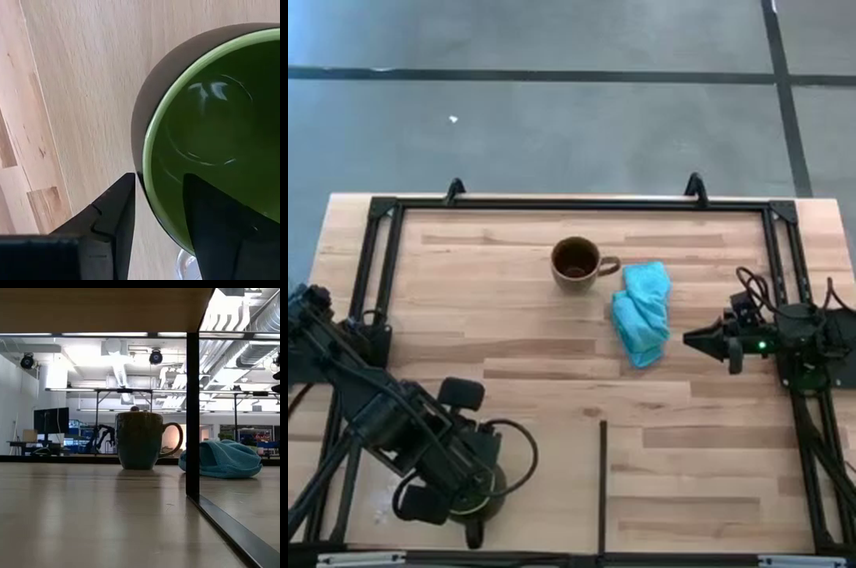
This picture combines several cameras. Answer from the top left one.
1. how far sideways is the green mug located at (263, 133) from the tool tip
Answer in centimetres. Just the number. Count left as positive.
-6.3
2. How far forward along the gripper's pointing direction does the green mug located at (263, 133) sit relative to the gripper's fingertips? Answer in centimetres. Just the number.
4.6
